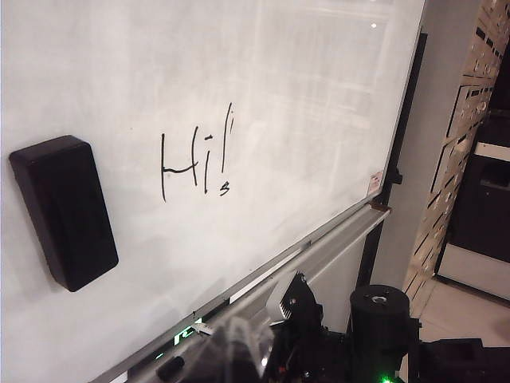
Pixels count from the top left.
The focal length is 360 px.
Say whether the black eraser block at (64, 210) is less than 56 cm from the pincer tips.
Options: No | Yes
Answer:
Yes
